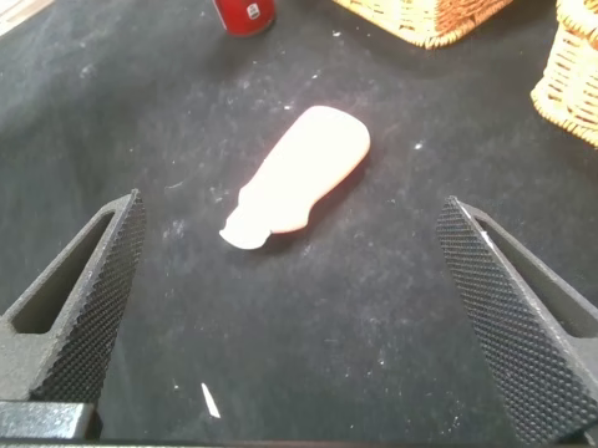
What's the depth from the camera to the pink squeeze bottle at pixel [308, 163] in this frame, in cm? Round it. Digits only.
27
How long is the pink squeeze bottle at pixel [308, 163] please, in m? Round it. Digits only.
0.12
